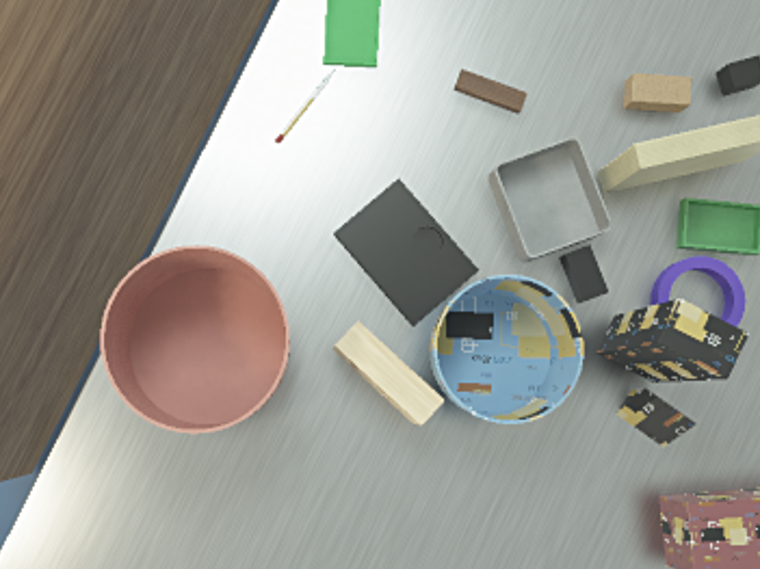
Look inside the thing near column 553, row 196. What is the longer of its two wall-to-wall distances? 11.3 centimetres
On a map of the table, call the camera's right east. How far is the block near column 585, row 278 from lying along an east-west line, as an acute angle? 69 degrees
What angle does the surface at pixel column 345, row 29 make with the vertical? 90 degrees
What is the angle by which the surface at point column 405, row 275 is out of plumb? 90 degrees
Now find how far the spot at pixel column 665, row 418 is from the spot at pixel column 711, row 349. 18.2 centimetres
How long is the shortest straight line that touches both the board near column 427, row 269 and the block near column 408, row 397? 4.7 centimetres
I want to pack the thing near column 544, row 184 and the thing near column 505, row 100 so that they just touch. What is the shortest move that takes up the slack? 5.5 centimetres
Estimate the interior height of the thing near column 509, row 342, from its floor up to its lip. 9.5 centimetres
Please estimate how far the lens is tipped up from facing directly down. 8 degrees
